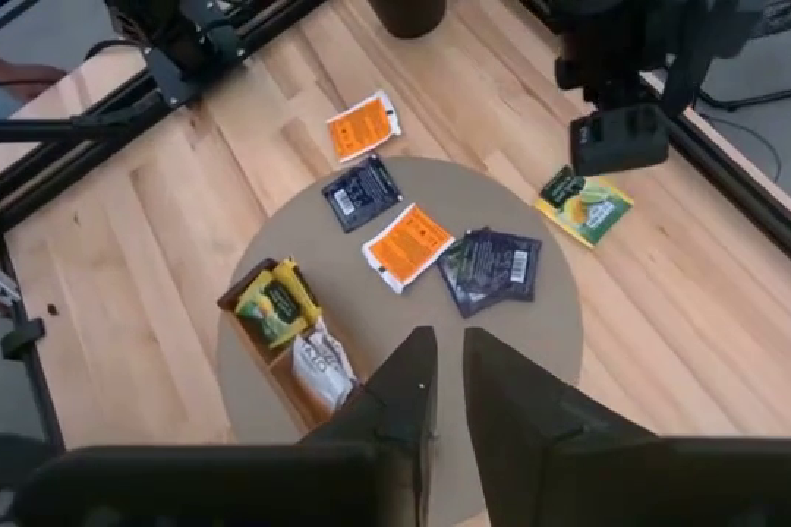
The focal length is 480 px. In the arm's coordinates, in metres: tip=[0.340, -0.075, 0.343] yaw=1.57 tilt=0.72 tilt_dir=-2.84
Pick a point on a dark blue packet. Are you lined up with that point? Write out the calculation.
Dark blue packet: at (501, 255)
Going straight down, the gripper lands at: (516, 403)
Gap right in the picture ≈ -0.004 m
Gap up in the picture ≈ 0.140 m
Picture right, in the arm's axes = (cos(yaw), sin(yaw)) = (cos(1.57), sin(1.57)) = (0.001, 1.000)
Picture up, in the arm's axes = (-sin(yaw), cos(yaw)) = (-1.000, 0.001)
Move = gap right × picture right + gap up × picture up = -0.004 × (0.001, 1.000) + 0.140 × (-1.000, 0.001) = (-0.140, -0.004) m
Target = tip + move = (0.340, -0.075) + (-0.140, -0.004) = (0.200, -0.079) m
Length of the move = √((-0.140)² + (-0.004)²) = 0.140 m
Lined up (within 0.02 m)? 0.140 ≥ 0.02, so no
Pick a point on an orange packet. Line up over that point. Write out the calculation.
Orange packet: at (409, 243)
Going straight down, the gripper lands at: (516, 403)
Gap right in the picture ≈ -0.097 m
Gap up in the picture ≈ 0.161 m
Picture right, in the arm's axes = (cos(yaw), sin(yaw)) = (cos(1.57), sin(1.57)) = (0.001, 1.000)
Picture up, in the arm's axes = (-sin(yaw), cos(yaw)) = (-1.000, 0.001)
Move = gap right × picture right + gap up × picture up = -0.097 × (0.001, 1.000) + 0.161 × (-1.000, 0.001) = (-0.161, -0.097) m
Target = tip + move = (0.340, -0.075) + (-0.161, -0.097) = (0.179, -0.172) m
Length of the move = √((-0.161)² + (-0.097)²) = 0.188 m
Lined up before moving (within 0.02 m)? 0.188 ≥ 0.02, so no
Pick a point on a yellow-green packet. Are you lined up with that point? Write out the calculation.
Yellow-green packet: at (582, 202)
Going straight down, the gripper lands at: (516, 403)
Gap right in the picture ≈ 0.078 m
Gap up in the picture ≈ 0.190 m
Picture right, in the arm's axes = (cos(yaw), sin(yaw)) = (cos(1.57), sin(1.57)) = (0.001, 1.000)
Picture up, in the arm's axes = (-sin(yaw), cos(yaw)) = (-1.000, 0.001)
Move = gap right × picture right + gap up × picture up = 0.078 × (0.001, 1.000) + 0.190 × (-1.000, 0.001) = (-0.190, 0.078) m
Target = tip + move = (0.340, -0.075) + (-0.190, 0.078) = (0.150, 0.003) m
Length of the move = √((-0.190)² + 0.078²) = 0.205 m
Lined up (within 0.02 m)? 0.205 ≥ 0.02, so no
